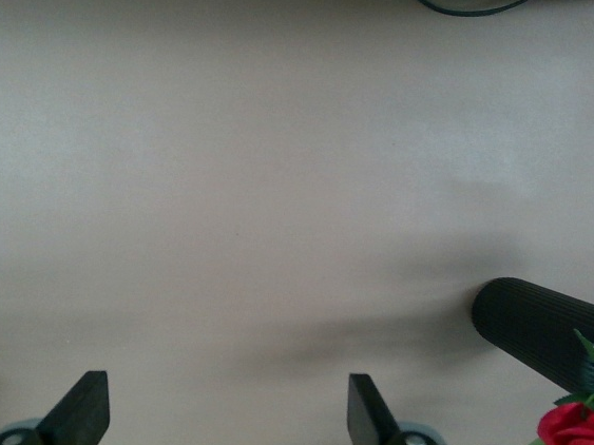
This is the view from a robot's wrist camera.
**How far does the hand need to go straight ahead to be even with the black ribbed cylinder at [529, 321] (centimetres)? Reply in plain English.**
The axial distance from the jaws to the black ribbed cylinder at [529, 321] is 27.3 centimetres.

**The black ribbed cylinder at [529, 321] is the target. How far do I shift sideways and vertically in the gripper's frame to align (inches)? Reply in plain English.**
The alignment correction needed for the black ribbed cylinder at [529, 321] in the gripper's own frame is 12.3 inches to the right and 2.7 inches down.

